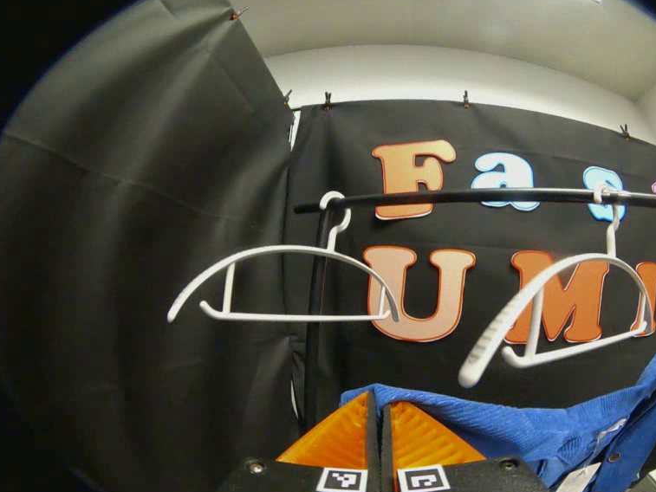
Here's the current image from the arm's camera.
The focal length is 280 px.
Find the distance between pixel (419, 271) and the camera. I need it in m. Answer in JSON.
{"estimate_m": 0.81}
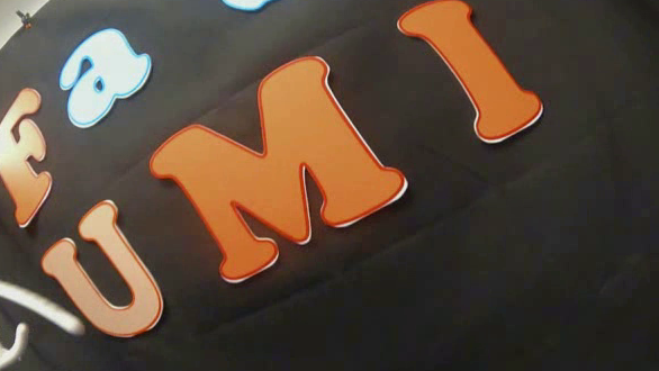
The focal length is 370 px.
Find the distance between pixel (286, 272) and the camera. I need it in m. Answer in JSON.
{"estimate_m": 0.65}
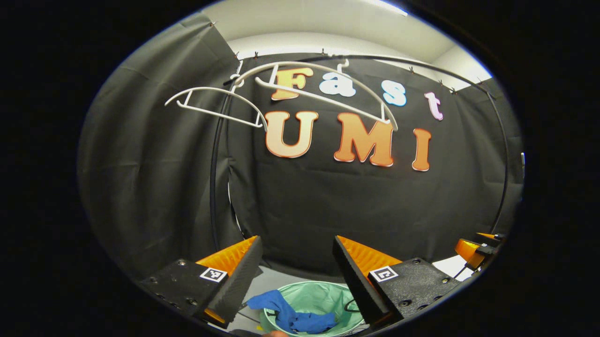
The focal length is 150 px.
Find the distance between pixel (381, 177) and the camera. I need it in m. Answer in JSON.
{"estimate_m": 0.77}
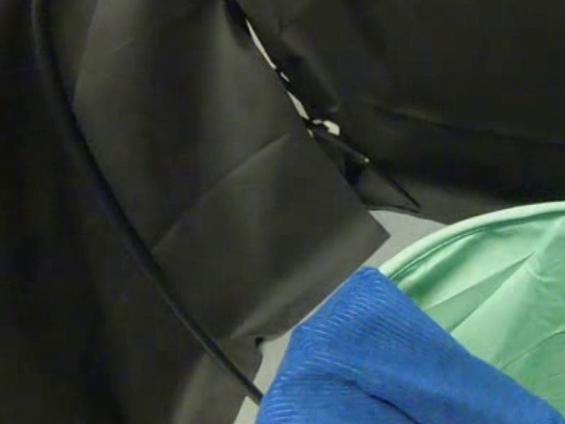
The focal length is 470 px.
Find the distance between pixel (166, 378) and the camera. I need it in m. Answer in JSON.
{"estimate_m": 0.79}
